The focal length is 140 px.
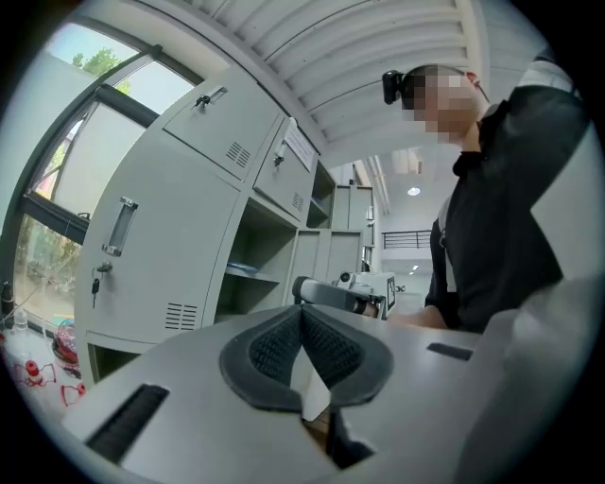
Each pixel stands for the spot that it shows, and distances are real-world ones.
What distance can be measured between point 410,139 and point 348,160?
779 millimetres

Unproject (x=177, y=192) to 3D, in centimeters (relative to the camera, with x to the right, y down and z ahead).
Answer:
(-27.9, -10.4, 25.1)

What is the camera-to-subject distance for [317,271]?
1.672ft

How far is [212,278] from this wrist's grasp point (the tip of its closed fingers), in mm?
310

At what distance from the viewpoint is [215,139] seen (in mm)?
313

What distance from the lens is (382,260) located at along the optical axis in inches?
233.80

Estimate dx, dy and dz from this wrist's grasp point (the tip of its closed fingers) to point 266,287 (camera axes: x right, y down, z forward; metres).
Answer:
(-0.166, 0.166, 0.497)

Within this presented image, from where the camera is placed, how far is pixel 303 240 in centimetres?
57.3

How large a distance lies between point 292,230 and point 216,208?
34.1 cm

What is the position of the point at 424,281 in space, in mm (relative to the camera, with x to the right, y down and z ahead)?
(5208, 1798, 4792)

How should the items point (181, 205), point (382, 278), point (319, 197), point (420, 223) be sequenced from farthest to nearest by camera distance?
point (420, 223) → point (319, 197) → point (181, 205) → point (382, 278)

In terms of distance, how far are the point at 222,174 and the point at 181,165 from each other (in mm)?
108

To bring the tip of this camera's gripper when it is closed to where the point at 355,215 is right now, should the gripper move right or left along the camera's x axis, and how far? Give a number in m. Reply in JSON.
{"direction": "right", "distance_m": 0.331}

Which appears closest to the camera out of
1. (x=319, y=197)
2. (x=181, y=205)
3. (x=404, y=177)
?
(x=181, y=205)

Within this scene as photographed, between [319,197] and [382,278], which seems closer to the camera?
[382,278]

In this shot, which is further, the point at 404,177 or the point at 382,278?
the point at 404,177

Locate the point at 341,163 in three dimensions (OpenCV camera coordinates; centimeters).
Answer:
(52.4, -99.3, 170.1)

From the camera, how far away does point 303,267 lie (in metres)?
0.538

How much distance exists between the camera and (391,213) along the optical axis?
230.40 inches

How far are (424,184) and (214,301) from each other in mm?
6646

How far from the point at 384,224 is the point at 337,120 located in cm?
569.7

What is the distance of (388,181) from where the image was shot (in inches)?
185.37

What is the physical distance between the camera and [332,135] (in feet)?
5.320

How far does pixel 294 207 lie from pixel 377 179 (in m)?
5.456

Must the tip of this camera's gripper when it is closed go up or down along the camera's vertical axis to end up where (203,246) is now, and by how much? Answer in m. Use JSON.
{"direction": "up", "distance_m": 0.036}

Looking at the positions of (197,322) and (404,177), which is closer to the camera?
(197,322)

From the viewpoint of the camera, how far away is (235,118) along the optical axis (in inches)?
13.98
